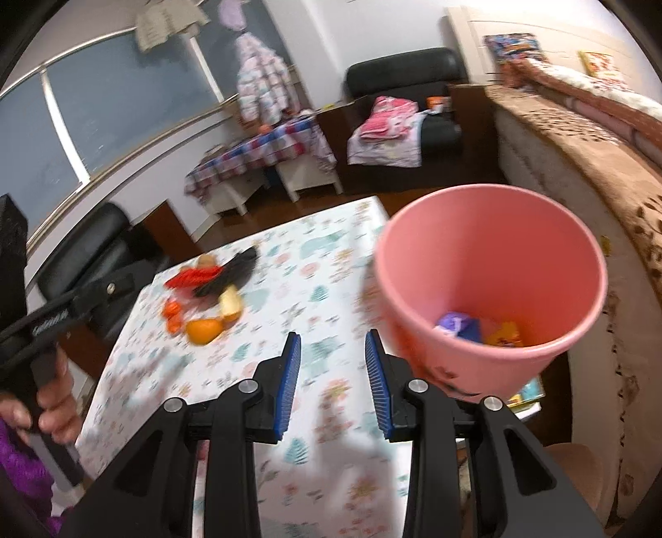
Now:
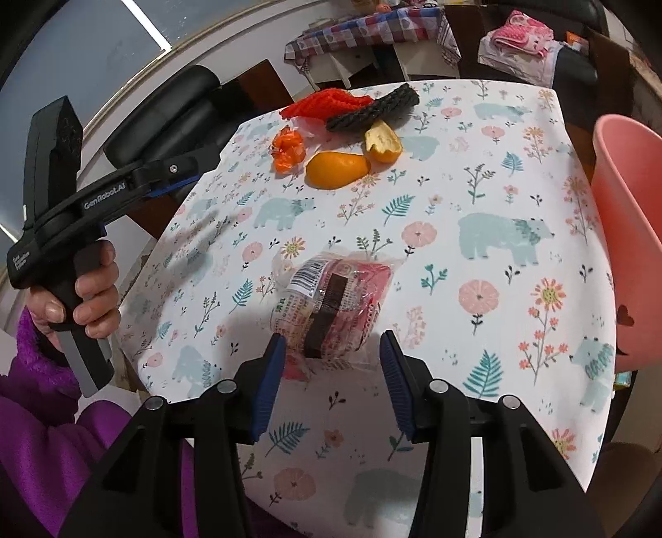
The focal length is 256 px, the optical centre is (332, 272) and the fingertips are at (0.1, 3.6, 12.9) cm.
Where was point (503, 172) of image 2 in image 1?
[310, 306]
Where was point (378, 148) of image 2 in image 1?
[224, 313]
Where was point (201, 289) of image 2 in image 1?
[135, 424]
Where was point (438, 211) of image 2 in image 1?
[264, 352]
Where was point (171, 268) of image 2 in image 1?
[111, 409]
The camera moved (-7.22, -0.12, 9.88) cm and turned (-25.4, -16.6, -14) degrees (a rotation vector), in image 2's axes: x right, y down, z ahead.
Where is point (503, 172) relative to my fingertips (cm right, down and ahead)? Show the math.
Match in image 1: (310, 306)
Lens distortion: too large to triangulate
Estimated depth ≈ 15.3 cm
Right of the camera ≈ 13.2 cm
Down from the camera ≈ -7.8 cm
Offset = (right, down, depth) − fingertips = (13.2, -7.8, 15.3) − (0.1, 3.6, 12.9) = (13.1, -11.4, 2.4) cm
Would closing now pinch that exact spot? no
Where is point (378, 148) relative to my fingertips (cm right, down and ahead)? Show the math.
Match in image 1: (224, 313)
Lens distortion: too large to triangulate
Estimated depth ≈ 20.6 cm
Right of the camera ≈ 4.1 cm
Down from the camera ≈ -11.1 cm
Offset = (right, down, depth) − fingertips = (4.1, -11.1, 20.6) − (0.1, 3.6, 12.9) = (4.0, -14.7, 7.7) cm
Would closing now pinch that exact spot? no
